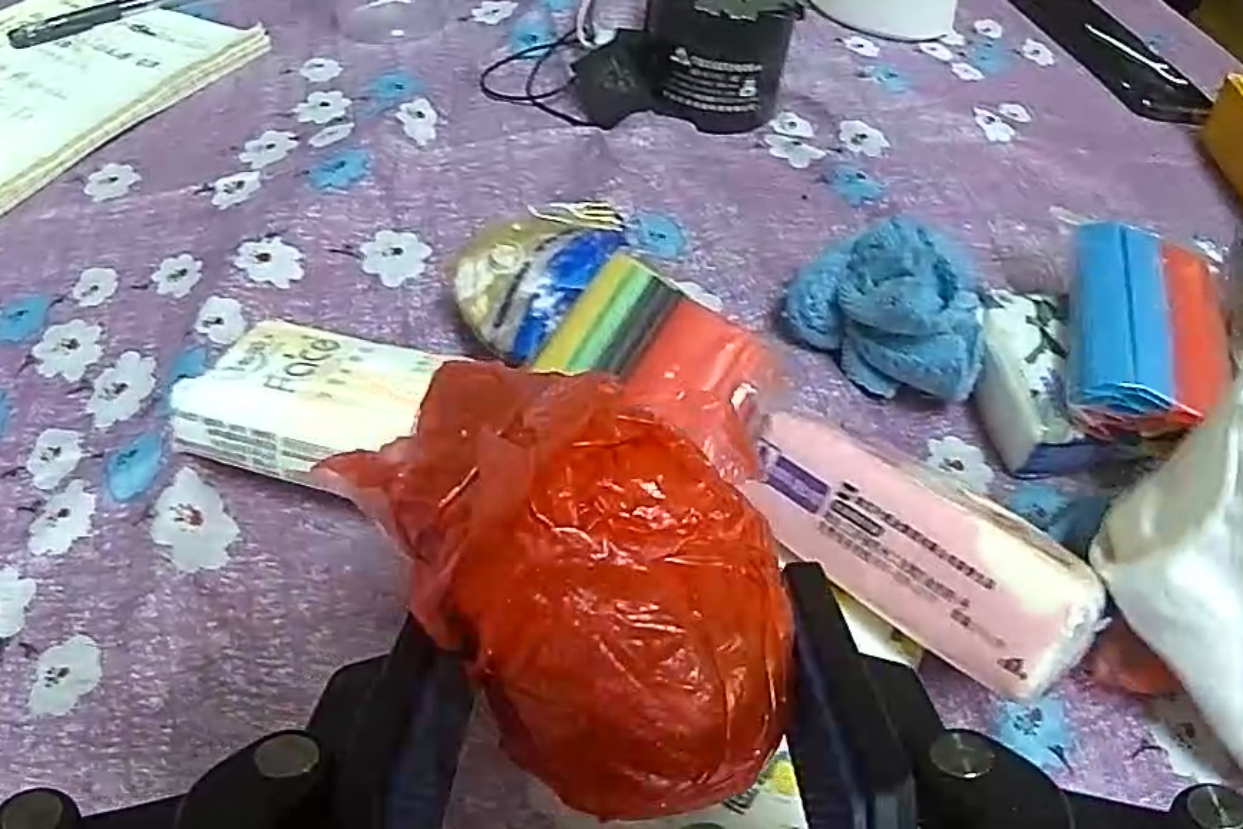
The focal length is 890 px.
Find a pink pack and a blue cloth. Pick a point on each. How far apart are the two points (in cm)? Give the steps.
Pink pack: pixel (925, 567), depth ≈ 15.3 cm
Blue cloth: pixel (896, 309), depth ≈ 22.4 cm
Gap in the image plane ≈ 5.4 cm
Depth gap = 22.4 - 15.3 = 7.1 cm
Total distance = sqrt(gap in the image plane^2 + depth gap^2) = sqrt(5.4^2 + 7.1^2) = 8.9 cm
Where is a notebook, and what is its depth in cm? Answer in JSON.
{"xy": [22, 115], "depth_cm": 30.8}
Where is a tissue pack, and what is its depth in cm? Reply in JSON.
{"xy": [301, 402], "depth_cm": 20.0}
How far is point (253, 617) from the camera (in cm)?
18.1
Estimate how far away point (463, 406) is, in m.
0.115
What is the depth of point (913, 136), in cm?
35.3
